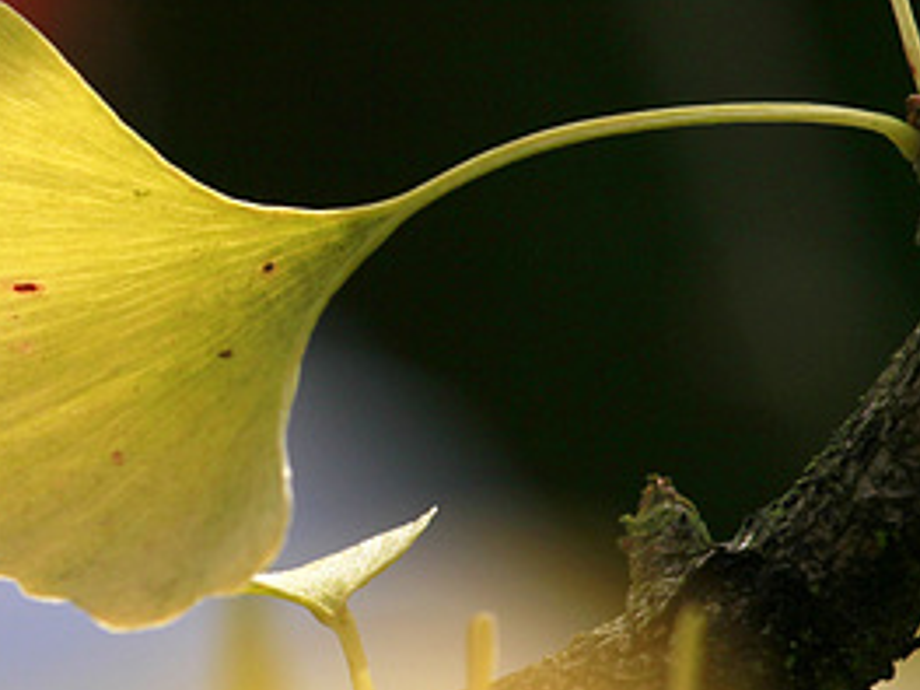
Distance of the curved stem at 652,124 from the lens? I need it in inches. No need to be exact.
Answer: Roughly 11 in from the viewpoint.
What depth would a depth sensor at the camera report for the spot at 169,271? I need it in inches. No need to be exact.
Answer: Approximately 11 in.
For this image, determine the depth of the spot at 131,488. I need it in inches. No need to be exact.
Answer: It's roughly 11 in from the lens.
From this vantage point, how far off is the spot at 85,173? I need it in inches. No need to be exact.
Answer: Roughly 11 in.
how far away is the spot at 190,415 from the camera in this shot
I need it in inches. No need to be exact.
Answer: Approximately 11 in.
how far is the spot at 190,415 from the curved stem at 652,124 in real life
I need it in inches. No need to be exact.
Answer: Close to 2 in.
